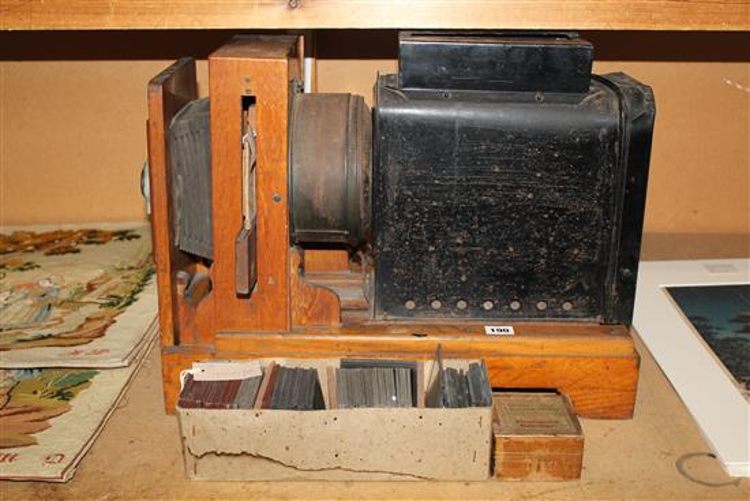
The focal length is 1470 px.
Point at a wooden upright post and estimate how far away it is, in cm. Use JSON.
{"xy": [272, 104], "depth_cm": 156.3}
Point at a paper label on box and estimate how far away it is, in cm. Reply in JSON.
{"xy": [225, 370], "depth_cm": 158.3}
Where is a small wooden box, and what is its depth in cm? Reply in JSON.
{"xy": [536, 437], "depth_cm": 153.0}
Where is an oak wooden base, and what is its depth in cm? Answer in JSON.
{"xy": [506, 356], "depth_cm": 163.6}
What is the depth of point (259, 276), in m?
1.626
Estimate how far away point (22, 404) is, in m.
1.676
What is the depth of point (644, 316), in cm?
185.9
